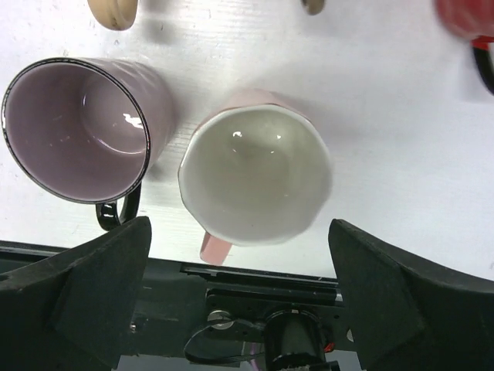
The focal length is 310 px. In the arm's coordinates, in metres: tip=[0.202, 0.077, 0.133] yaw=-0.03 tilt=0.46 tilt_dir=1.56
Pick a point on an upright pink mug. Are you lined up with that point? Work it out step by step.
Upright pink mug: at (255, 174)
Spot straight below the gripper: (246, 148)
Gap right in the picture ≈ 0.008 m
Gap up in the picture ≈ -0.019 m
Picture right, in the arm's axes = (cos(yaw), sin(yaw)) = (cos(-0.03), sin(-0.03)) = (1.000, -0.030)
Picture up, in the arm's axes = (-sin(yaw), cos(yaw)) = (0.030, 1.000)
Move = gap right × picture right + gap up × picture up = 0.008 × (1.000, -0.030) + (-0.019) × (0.030, 1.000) = (0.007, -0.019) m
Goal = tip + move = (0.202, 0.077) + (0.007, -0.019) = (0.209, 0.058) m
Distance to move = √(0.007² + (-0.019)²) = 0.02025 m
Lined up (within 0.02 m)? 0.02025 ≥ 0.02, so no
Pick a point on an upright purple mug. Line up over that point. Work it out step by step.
Upright purple mug: at (77, 127)
Spot straight below the gripper: (246, 148)
Gap right in the picture ≈ -0.135 m
Gap up in the picture ≈ 0.024 m
Picture right, in the arm's axes = (cos(yaw), sin(yaw)) = (cos(-0.03), sin(-0.03)) = (1.000, -0.030)
Picture up, in the arm's axes = (-sin(yaw), cos(yaw)) = (0.030, 1.000)
Move = gap right × picture right + gap up × picture up = -0.135 × (1.000, -0.030) + 0.024 × (0.030, 1.000) = (-0.134, 0.028) m
Goal = tip + move = (0.202, 0.077) + (-0.134, 0.028) = (0.068, 0.105) m
Distance to move = √((-0.134)² + 0.028²) = 0.137 m
Lined up before moving (within 0.02 m)? 0.137 ≥ 0.02, so no
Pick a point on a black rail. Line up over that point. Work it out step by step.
Black rail: at (262, 278)
Spot straight below the gripper: (246, 148)
Gap right in the picture ≈ 0.017 m
Gap up in the picture ≈ -0.148 m
Picture right, in the arm's axes = (cos(yaw), sin(yaw)) = (cos(-0.03), sin(-0.03)) = (1.000, -0.030)
Picture up, in the arm's axes = (-sin(yaw), cos(yaw)) = (0.030, 1.000)
Move = gap right × picture right + gap up × picture up = 0.017 × (1.000, -0.030) + (-0.148) × (0.030, 1.000) = (0.013, -0.149) m
Goal = tip + move = (0.202, 0.077) + (0.013, -0.149) = (0.215, -0.072) m
Distance to move = √(0.013² + (-0.149)²) = 0.150 m
Lined up before moving (within 0.02 m)? 0.150 ≥ 0.02, so no
